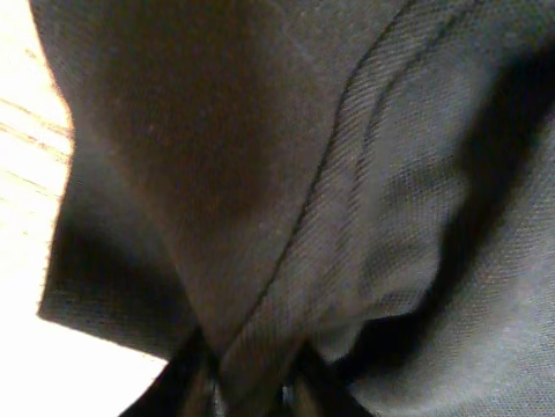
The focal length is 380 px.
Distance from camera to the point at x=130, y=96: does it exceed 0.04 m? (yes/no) Yes
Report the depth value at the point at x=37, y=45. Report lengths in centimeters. 7.1 cm from the camera.
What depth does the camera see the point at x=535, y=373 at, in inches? I'd say 4.5 in.
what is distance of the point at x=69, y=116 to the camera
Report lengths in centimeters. The camera is 7.7 cm from the point at x=69, y=116.
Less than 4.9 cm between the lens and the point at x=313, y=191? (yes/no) No
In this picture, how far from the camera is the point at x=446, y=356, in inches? I'd estimate 4.1 in.
